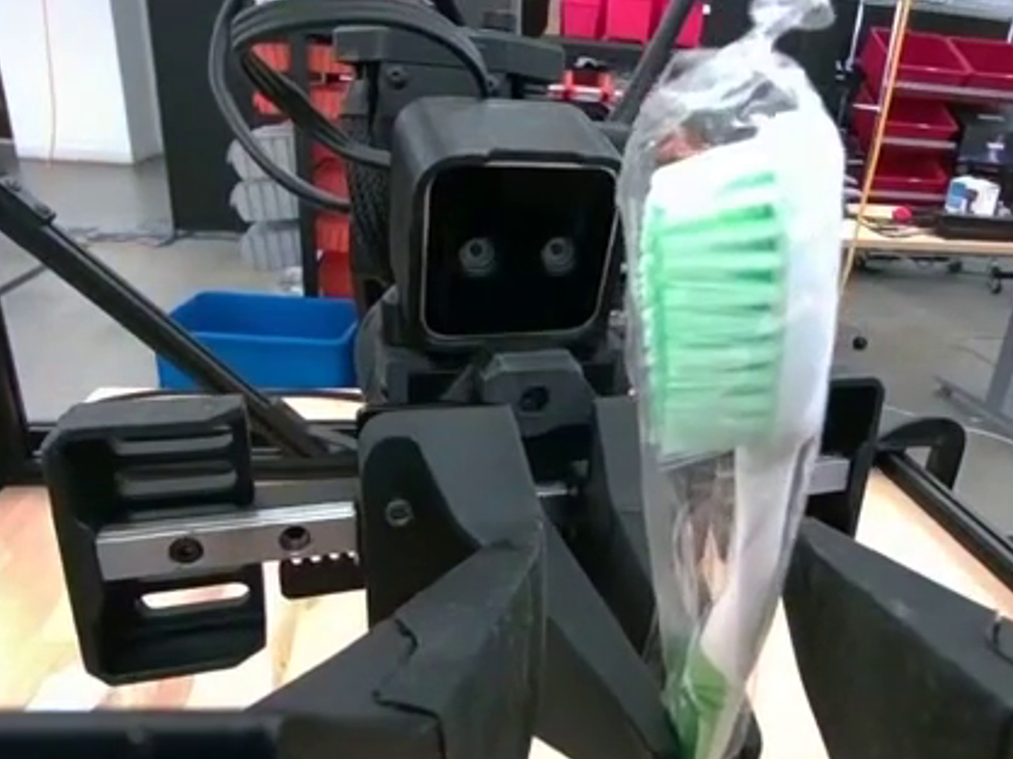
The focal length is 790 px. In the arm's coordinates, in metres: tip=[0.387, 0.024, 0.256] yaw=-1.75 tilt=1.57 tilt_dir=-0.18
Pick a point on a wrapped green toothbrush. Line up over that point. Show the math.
Wrapped green toothbrush: at (716, 340)
Going straight down, the gripper lands at: (647, 686)
Offset right in the picture ≈ 0.001 m
Offset up in the picture ≈ -0.016 m (as if seen from straight overhead; perspective puts the point's pixel above the landing spot)
Picture right, in the arm's axes = (cos(yaw), sin(yaw)) = (cos(-1.75), sin(-1.75)) = (-0.178, -0.984)
Picture up, in the arm's axes = (-sin(yaw), cos(yaw)) = (0.984, -0.178)
Move = offset right × picture right + offset up × picture up = 0.001 × (-0.178, -0.984) + (-0.016) × (0.984, -0.178) = (-0.016, 0.002) m
Target = tip + move = (0.387, 0.024) + (-0.016, 0.002) = (0.371, 0.026) m
Length of the move = √((-0.016)² + 0.002²) = 0.016 m
Lined up to begin with (within 0.02 m)? 0.016 < 0.02, so yes
